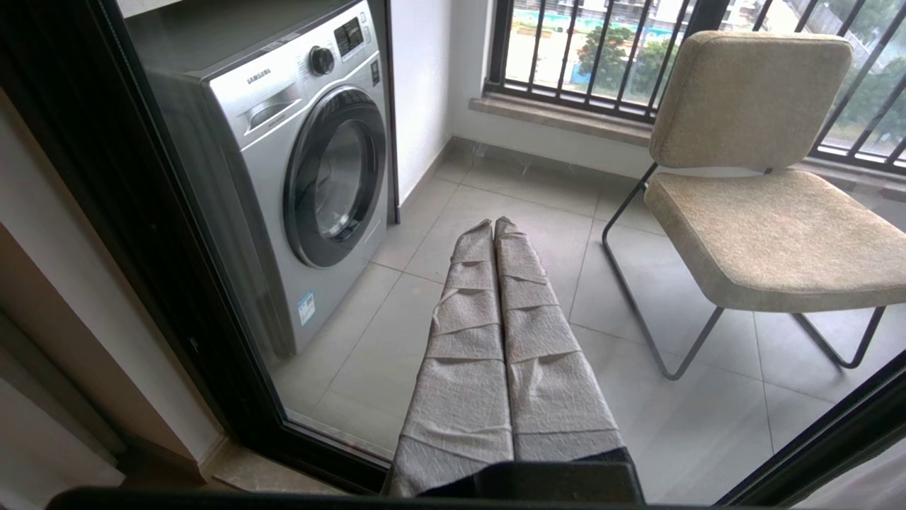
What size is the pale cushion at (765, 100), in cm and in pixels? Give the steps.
True size ≈ 51.4 cm
Edge pixels: (662, 99), (832, 101)
Apparent size = √((832 − 662)² + (101 − 99)²) = 170 px
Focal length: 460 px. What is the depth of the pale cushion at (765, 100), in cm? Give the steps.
Depth = focal length × true size / apparent size = 460 × 51.4 / 170 = 139.1 cm
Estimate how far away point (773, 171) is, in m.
1.450
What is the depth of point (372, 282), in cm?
154.4
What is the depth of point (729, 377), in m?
1.328
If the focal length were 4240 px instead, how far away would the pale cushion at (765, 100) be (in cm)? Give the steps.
Depth = focal length × true size / apparent size = 4240 × 51.4 / 170 = 1282.0 cm
